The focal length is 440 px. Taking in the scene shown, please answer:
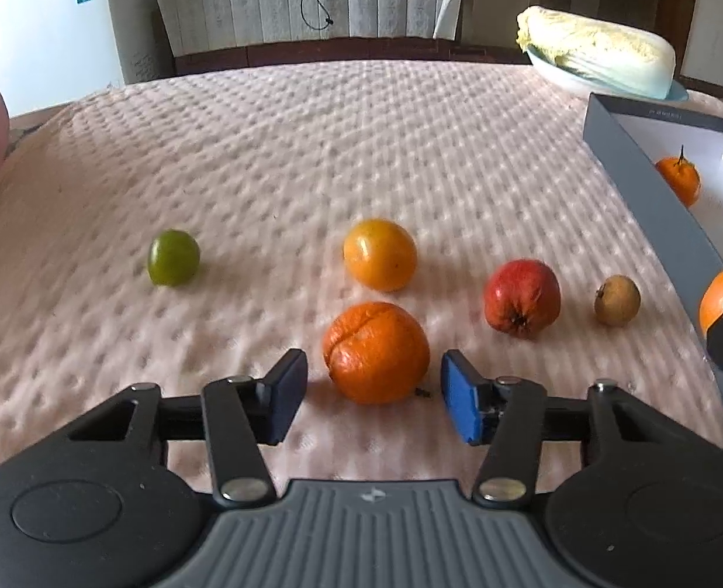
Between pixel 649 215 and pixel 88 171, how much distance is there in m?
0.420

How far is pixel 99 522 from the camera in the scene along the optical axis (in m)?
0.049

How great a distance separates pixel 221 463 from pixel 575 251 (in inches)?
8.77

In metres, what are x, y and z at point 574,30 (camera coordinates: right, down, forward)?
(0.240, -0.292, 0.383)

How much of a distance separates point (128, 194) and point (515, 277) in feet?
0.860

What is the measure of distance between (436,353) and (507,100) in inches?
12.21

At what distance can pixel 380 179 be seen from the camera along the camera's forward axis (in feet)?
0.919

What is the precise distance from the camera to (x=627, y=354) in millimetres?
176

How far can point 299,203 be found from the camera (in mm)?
263

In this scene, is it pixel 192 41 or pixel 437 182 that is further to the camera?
pixel 192 41

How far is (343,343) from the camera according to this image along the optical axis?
156 millimetres

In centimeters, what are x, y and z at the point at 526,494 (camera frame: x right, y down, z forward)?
(2.5, 3.2, 6.0)

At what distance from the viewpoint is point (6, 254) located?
0.232 metres

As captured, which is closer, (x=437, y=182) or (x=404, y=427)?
(x=404, y=427)

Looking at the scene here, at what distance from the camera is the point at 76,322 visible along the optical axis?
0.195 metres

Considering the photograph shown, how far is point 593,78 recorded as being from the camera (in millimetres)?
401

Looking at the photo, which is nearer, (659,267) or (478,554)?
(478,554)

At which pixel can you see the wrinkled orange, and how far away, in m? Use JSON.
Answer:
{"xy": [376, 353], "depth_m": 0.148}
